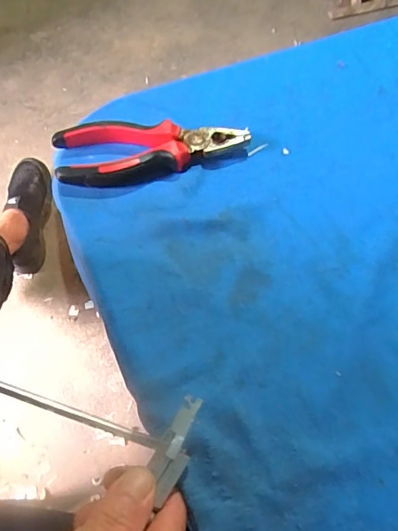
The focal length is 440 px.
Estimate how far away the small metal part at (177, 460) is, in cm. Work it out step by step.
Edge pixels: (200, 399), (155, 511)
Actual size across the view ~ 7.0 cm
Apparent size = sqrt((200 - 155)**2 + (511 - 399)**2) = 121 px
Depth = focal length * actual size / apparent size = 440 * 7.0 / 121 = 25.5 cm
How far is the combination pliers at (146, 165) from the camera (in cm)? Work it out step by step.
Edge pixels: (52, 145), (249, 141)
Actual size across the view ~ 16.4 cm
Apparent size = sqrt((249 - 52)**2 + (145 - 141)**2) = 197 px
Depth = focal length * actual size / apparent size = 440 * 16.4 / 197 = 36.6 cm
